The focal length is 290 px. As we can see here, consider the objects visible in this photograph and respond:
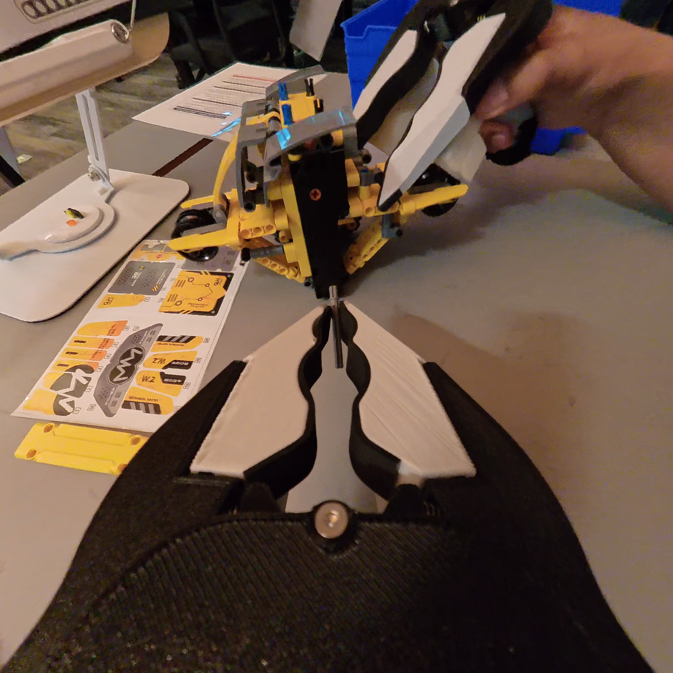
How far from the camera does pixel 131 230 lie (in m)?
0.312

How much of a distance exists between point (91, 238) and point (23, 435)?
201 millimetres

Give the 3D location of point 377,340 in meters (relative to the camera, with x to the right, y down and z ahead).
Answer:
(0.015, 0.001, 0.107)

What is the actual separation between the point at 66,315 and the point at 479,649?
34.4 cm

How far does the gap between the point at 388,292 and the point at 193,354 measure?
16.7cm

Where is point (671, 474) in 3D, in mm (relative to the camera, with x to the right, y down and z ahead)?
(188, 78, 163)

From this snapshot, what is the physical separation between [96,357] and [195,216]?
0.141 metres

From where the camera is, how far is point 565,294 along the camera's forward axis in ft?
0.774

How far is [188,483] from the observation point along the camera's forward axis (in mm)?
61

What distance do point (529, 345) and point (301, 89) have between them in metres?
0.230

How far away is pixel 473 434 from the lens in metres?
0.072

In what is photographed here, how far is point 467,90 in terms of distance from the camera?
0.480ft

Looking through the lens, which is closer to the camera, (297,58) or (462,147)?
(462,147)

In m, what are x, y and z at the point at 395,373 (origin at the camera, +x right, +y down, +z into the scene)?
(0.019, 0.012, 0.091)

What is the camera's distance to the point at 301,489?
0.562ft

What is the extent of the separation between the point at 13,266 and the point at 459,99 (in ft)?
1.361

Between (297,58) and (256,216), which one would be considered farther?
(297,58)

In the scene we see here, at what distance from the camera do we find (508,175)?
331 mm

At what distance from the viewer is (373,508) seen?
16.4 cm

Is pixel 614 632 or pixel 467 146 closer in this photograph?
pixel 614 632

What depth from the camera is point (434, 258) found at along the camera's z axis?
268 mm

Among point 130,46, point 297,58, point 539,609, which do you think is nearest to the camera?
point 539,609

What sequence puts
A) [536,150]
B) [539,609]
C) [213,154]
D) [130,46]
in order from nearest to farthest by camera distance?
[539,609] → [130,46] → [536,150] → [213,154]
